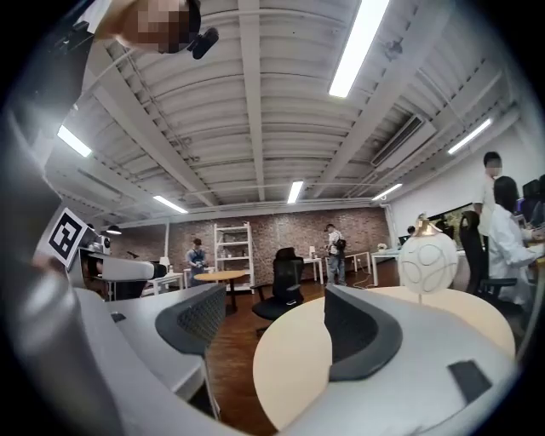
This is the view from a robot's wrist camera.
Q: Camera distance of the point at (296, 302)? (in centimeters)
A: 140.1 cm
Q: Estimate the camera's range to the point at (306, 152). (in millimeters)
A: 2508 mm
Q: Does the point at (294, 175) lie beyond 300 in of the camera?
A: nope
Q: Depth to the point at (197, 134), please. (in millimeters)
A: 1725 mm
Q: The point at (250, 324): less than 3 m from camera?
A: yep
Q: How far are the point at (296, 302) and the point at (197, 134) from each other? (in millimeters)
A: 2912 mm
